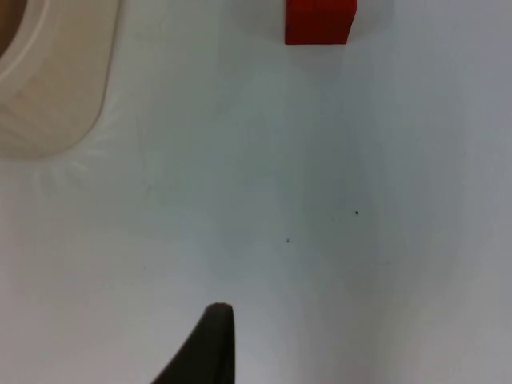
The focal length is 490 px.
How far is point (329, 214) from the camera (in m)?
0.37
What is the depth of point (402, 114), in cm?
38.6
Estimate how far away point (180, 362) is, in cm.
8.7
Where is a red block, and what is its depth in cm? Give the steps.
Pixel: (315, 22)
Opposite edges: (286, 22), (352, 22)
Size in the image = 352 - 286 = 66 px
True size ≈ 4.9 cm
Depth = focal length · true size / size in the image = 490 · 4.9 / 66 = 36.4 cm
